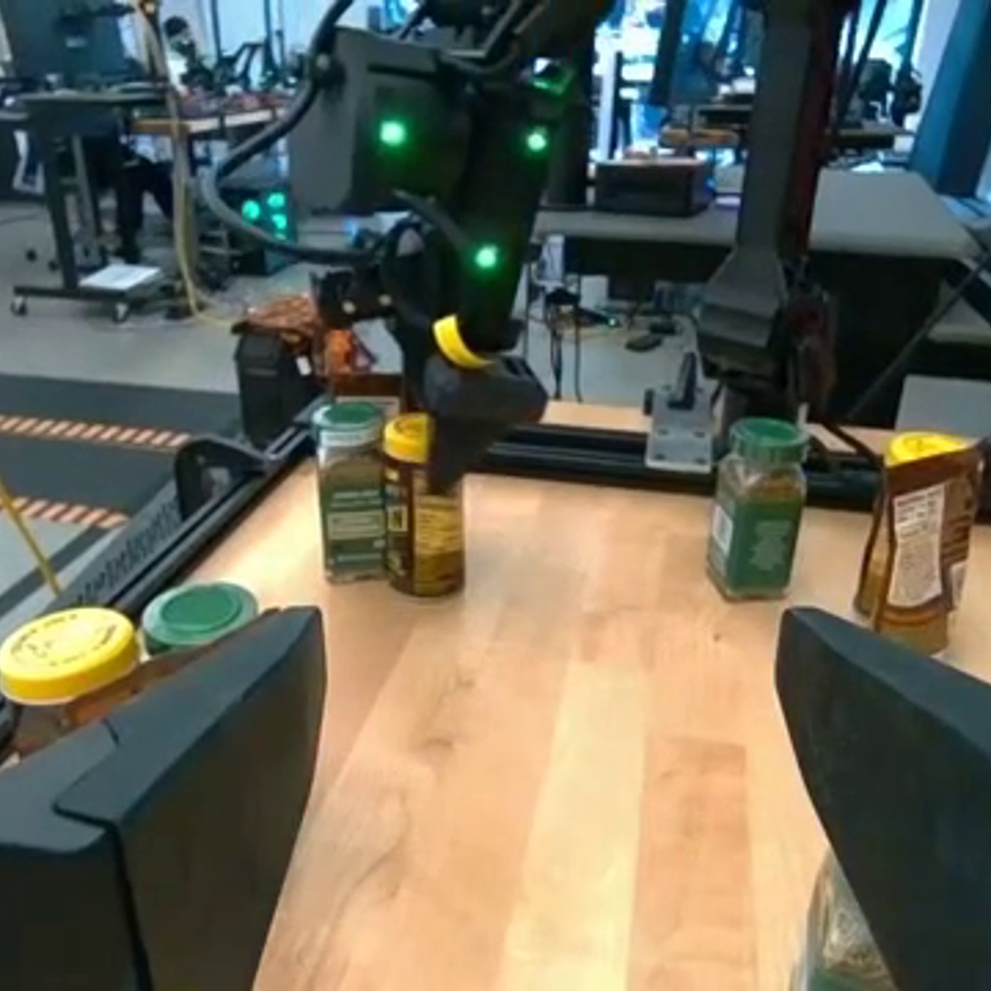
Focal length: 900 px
Operator: Tell me how long the separate green-lidded jar @ (758, 499) is, end to end.
Robot: 11.1 cm
Operator: The separate green-lidded jar @ (758, 499) — how wide is it in reality?
Robot: 4.9 cm
Operator: Distance from the yellow lid @ (67, 656) to the separate green-lidded jar @ (758, 499)?
Robot: 37.9 cm
Operator: Range to the separate green-lidded jar @ (758, 499)?
Robot: 52.5 cm
